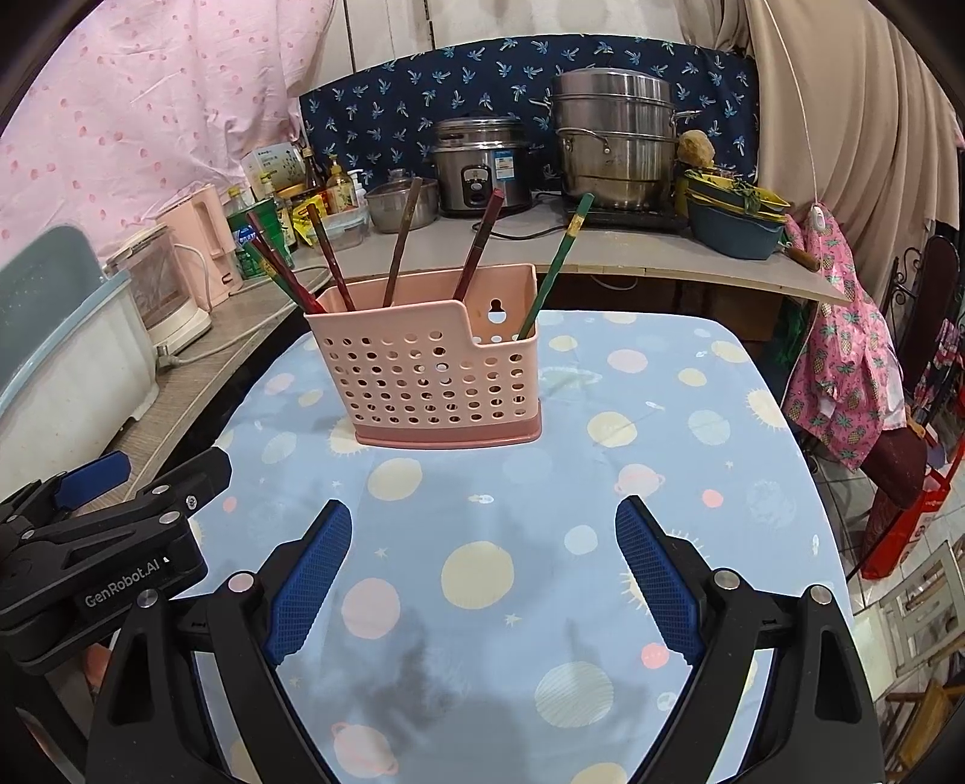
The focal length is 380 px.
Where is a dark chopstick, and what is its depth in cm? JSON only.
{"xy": [417, 181], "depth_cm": 27.0}
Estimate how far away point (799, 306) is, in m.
0.616
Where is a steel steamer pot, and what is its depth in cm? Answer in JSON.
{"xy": [614, 118], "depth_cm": 54.6}
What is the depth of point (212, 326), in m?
0.525
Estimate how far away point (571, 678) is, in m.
0.186
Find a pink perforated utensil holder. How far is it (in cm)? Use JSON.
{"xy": [430, 371], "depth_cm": 29.5}
